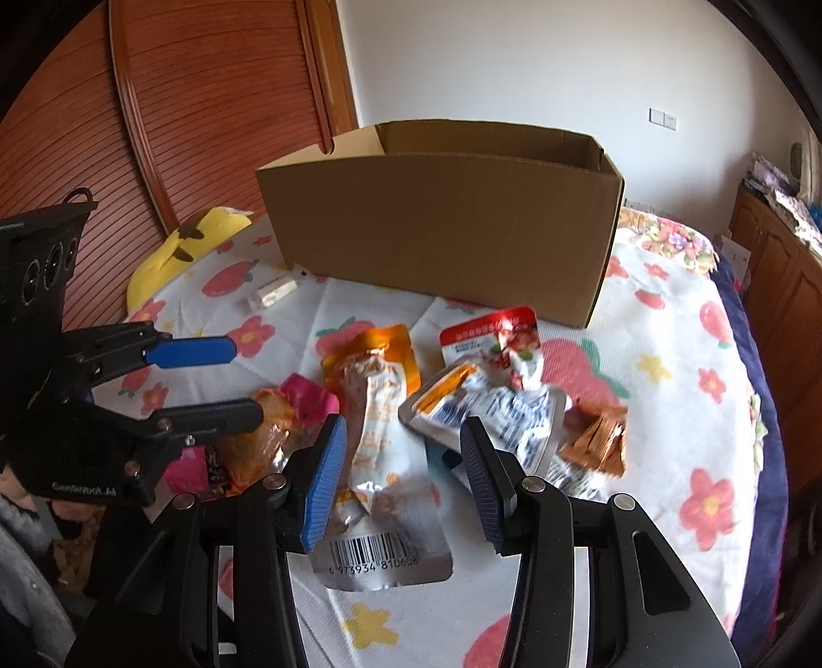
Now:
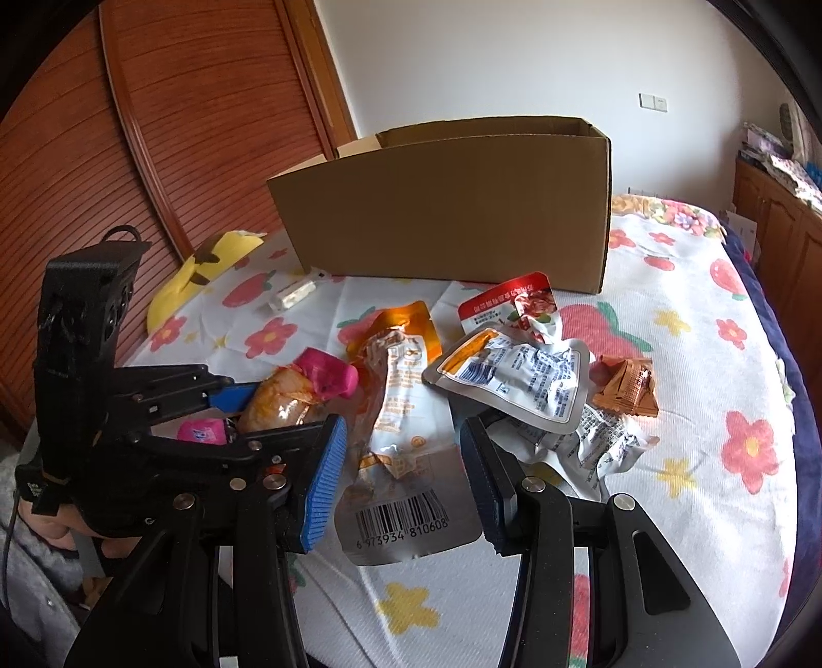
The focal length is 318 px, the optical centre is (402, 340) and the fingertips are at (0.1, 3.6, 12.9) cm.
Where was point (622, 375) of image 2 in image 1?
[595, 431]
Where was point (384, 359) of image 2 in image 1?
[362, 388]
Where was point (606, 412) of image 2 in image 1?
[574, 466]
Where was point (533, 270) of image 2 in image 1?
[521, 302]
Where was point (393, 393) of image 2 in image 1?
[371, 427]
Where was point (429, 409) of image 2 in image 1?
[405, 446]
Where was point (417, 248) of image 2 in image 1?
[405, 260]
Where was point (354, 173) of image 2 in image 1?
[349, 176]
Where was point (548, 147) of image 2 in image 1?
[558, 180]
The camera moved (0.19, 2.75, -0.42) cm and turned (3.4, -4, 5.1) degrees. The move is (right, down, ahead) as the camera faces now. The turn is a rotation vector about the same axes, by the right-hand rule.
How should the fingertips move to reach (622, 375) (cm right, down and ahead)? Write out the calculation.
In image 1: (595, 431)
Lens distortion: too large to triangulate
Depth: about 13.3 cm
Right of the camera: about 11.3 cm
Down from the camera: about 1.8 cm
Offset = (right, down, depth) - fingertips = (11.3, 1.8, 13.3) - (0.1, 3.6, 12.9) = (11.2, -1.8, 0.4) cm
Between the fingers? no
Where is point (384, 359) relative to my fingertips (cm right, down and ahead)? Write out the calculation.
In image 1: (362, 388)
Lens distortion: small
Corrected for the turn = (362, 388) rotated by (-3.4, 4, -5.1) degrees = (389, 410)
Shift in y = 410 - 359 = 51 px
Pixels from centre = 410 - 340 = 70 px
Depth = (focal length * move down - pixels from centre * move ahead) / shift = (318 * 2.75 - 70 * (-0.42)) / 51 = (874.5 - (-29.4)) / 51 = 903.9 / 51 = 17.7 cm
Right of the camera = (x - centre x) * depth / focal length = (384 - 402) * 17.7 / 318 = -1.0 cm
Down from the camera = (y - centre y) * depth / focal length = (359 - 340) * 17.7 / 318 = 1.1 cm
Offset = (right, down, depth) - fingertips = (-1.0, 1.1, 17.7) - (0.1, 3.6, 12.9) = (-1.1, -2.5, 4.8) cm
Between the fingers? no
